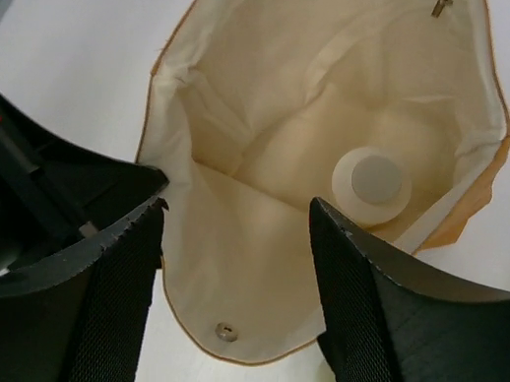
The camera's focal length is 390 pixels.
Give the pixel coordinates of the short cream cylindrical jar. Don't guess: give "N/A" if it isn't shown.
(372, 184)
